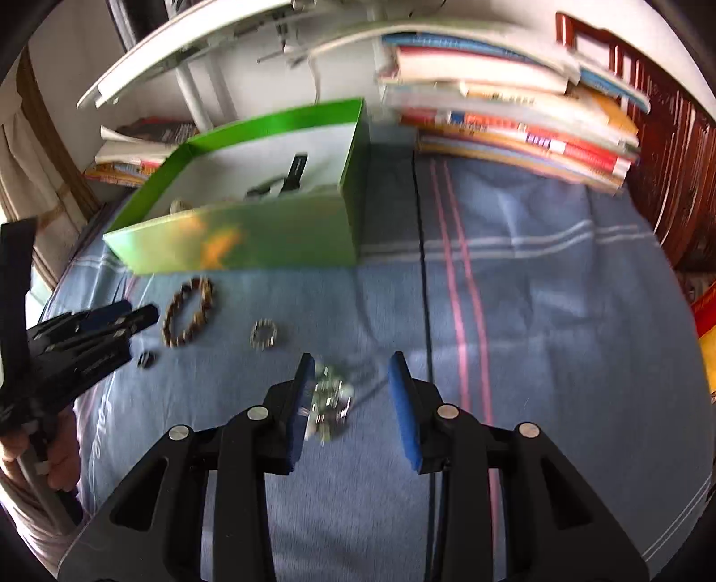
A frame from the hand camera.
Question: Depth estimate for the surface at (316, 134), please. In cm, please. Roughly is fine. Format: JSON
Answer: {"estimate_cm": 30}

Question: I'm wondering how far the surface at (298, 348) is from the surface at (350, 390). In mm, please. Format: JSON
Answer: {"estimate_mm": 46}

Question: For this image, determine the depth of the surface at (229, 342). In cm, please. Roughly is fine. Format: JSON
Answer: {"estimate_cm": 19}

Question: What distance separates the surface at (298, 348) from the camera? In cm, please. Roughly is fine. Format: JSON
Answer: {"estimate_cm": 18}

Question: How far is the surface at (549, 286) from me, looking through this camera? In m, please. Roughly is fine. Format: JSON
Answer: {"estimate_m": 0.17}

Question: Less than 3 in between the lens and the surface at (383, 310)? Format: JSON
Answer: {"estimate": false}

